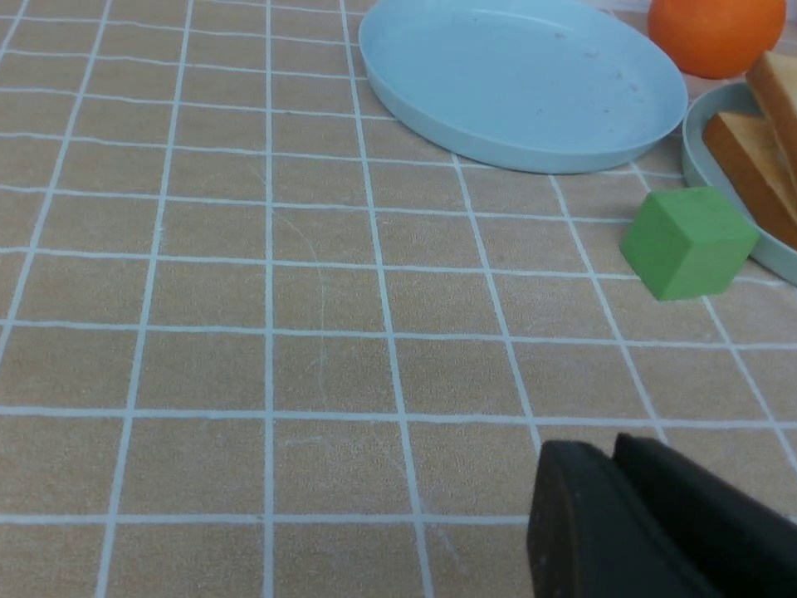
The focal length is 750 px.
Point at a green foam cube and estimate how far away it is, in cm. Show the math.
Pixel: (687, 241)
Endpoints: (644, 200), (728, 286)
Size in pixels = sqrt((728 - 644)^2 + (286 - 200)^2) = 120 px
Actual size ≈ 5.3 cm
Distance from the camera = focal length * actual size / size in pixels = 750 * 5.3 / 120 = 33.1 cm
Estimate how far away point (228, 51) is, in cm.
44.8
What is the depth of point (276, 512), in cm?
23.9
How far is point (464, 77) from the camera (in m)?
0.444
